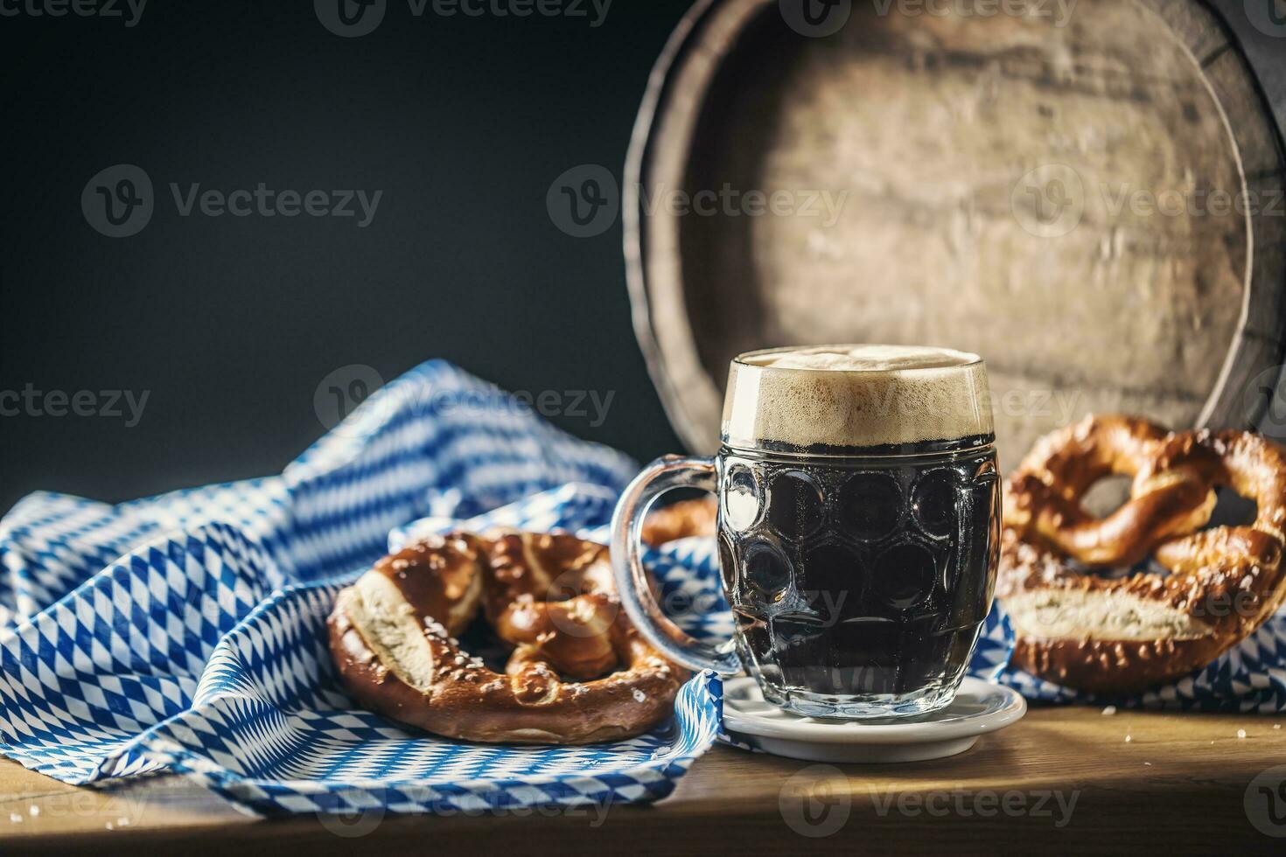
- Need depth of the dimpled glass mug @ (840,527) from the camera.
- About 64.7 cm
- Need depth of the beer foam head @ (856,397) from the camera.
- About 64.2 cm
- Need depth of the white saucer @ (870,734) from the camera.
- About 64.0 cm
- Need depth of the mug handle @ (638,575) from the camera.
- About 68.6 cm
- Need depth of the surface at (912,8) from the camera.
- About 93.6 cm
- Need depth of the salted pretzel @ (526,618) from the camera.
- About 73.1 cm
